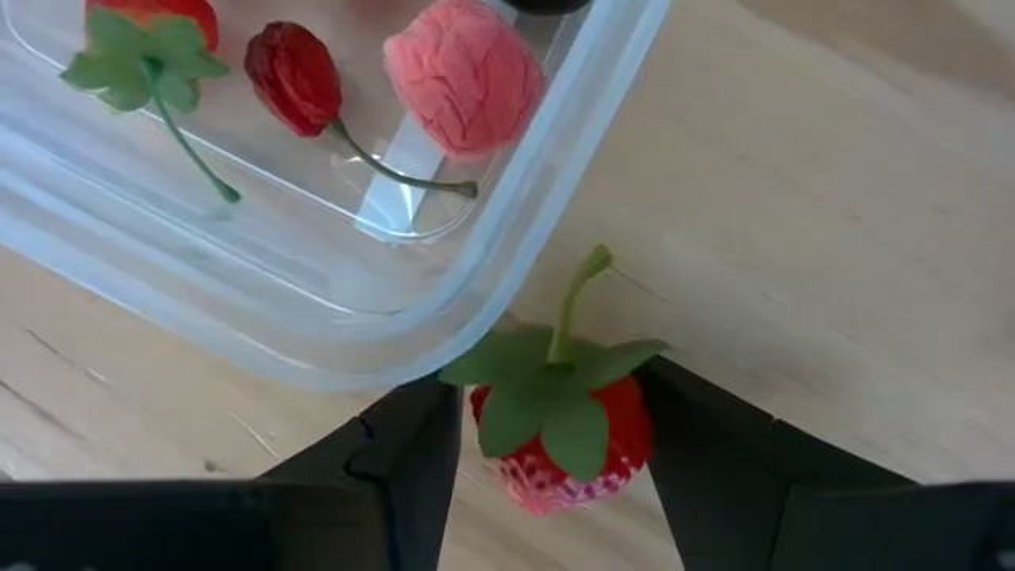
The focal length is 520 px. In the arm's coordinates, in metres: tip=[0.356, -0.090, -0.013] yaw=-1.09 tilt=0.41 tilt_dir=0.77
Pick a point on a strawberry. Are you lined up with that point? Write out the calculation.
Strawberry: pixel (559, 429)
Going straight down, the gripper lands at: (558, 380)
Offset right in the picture ~ 0.001 m
Offset up in the picture ~ -0.006 m
Picture right, in the arm's axes = (cos(yaw), sin(yaw)) = (cos(-1.09), sin(-1.09)) = (0.462, -0.887)
Picture up, in the arm's axes = (-sin(yaw), cos(yaw)) = (0.887, 0.462)
Move = offset right * picture right + offset up * picture up = 0.001 * (0.462, -0.887) + (-0.006) * (0.887, 0.462) = (-0.005, -0.004) m
Target = tip + move = (0.356, -0.090) + (-0.005, -0.004) = (0.351, -0.094) m
Length of the move = sqrt((-0.005)**2 + (-0.004)**2) = 0.006 m
Lined up (within 0.02 m)? 0.006 < 0.02, so yes
